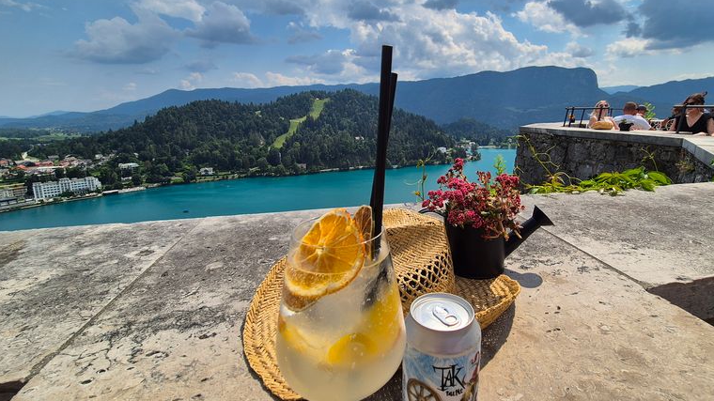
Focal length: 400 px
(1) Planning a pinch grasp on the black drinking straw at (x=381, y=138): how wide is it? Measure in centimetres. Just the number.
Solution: 0.9
